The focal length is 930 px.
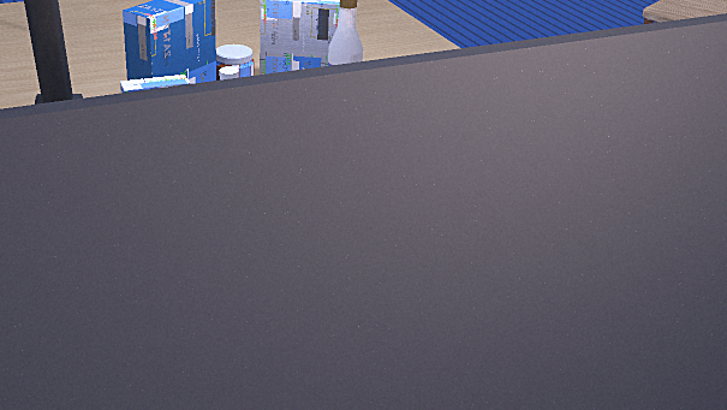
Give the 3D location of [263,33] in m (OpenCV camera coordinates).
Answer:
(-0.181, -0.311, 1.670)

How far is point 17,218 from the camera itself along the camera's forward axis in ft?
2.550

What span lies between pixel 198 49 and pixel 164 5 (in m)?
0.100

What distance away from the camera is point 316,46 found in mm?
1677

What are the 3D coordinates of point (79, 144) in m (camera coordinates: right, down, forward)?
(-0.239, -0.050, 0.770)

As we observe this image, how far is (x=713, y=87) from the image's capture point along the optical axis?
1.080m

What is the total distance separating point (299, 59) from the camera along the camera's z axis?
169.2 centimetres

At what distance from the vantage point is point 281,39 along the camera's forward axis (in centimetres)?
167.4

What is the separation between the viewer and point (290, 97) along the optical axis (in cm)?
83.9

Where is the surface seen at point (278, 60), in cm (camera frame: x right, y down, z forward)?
(-15.7, -26.5, 169.5)

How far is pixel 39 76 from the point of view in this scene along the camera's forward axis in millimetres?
1286

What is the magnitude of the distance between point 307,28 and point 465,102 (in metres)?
0.787

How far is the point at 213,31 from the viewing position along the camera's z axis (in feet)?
5.112

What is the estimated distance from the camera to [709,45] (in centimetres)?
104.5

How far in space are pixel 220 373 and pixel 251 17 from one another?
4.312ft
